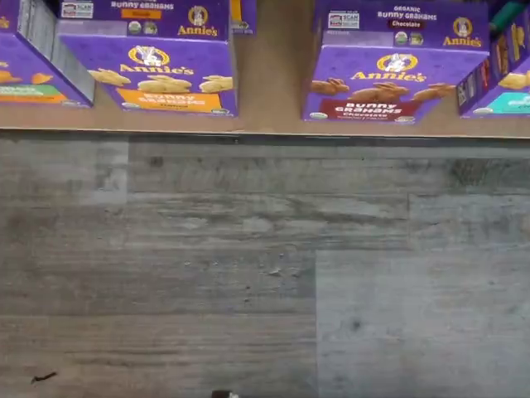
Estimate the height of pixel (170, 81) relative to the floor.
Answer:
7.1 inches.
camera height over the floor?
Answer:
25.7 inches.
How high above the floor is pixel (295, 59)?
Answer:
2.7 inches.
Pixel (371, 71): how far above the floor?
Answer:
8.7 inches.
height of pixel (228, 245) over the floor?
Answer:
0.0 inches.
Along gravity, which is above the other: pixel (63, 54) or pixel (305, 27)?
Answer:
Pixel (63, 54).
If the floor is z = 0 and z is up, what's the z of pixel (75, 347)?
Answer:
0.0 inches.
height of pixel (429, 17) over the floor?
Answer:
10.6 inches.
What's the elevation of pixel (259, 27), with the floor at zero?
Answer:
2.7 inches.
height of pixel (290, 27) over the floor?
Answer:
2.7 inches.
